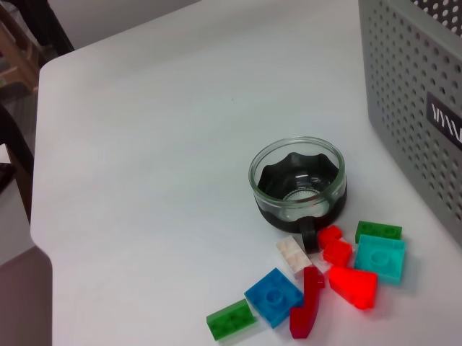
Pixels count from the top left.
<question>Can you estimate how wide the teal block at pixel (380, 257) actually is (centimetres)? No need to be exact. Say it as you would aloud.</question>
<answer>three centimetres</answer>
